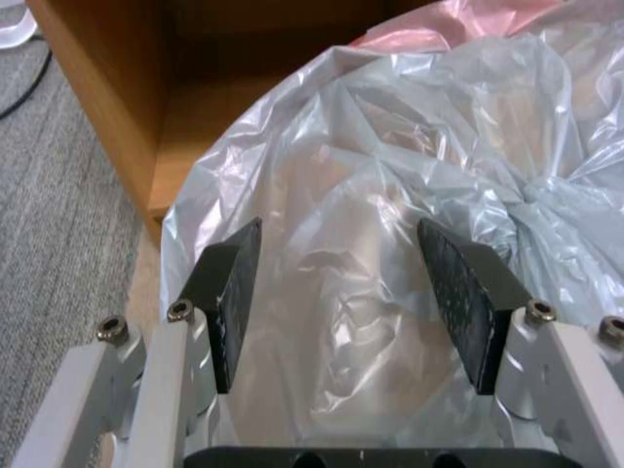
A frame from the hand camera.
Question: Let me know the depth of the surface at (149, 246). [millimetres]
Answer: 450

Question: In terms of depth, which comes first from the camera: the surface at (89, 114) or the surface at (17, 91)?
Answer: surface at (89, 114)

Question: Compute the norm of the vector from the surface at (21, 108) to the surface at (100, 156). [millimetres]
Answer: 199

